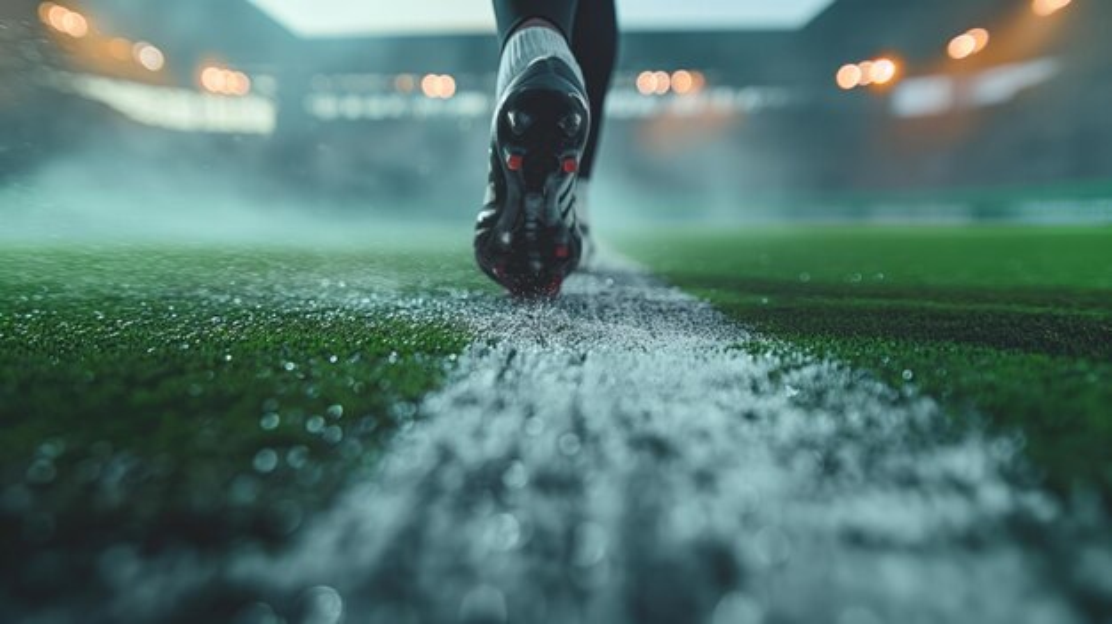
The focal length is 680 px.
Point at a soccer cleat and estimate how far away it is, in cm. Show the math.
Pixel: (535, 182)
Endpoints: (521, 296), (549, 57)
Size in the image = sqrt((549 - 521)**2 + (296 - 57)**2) = 241 px
True size ~ 26.0 cm
Depth = focal length * true size / size in the image = 680 * 26.0 / 241 = 73.4 cm
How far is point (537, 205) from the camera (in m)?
0.74
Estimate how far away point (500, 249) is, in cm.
76.5
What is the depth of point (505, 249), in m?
0.76
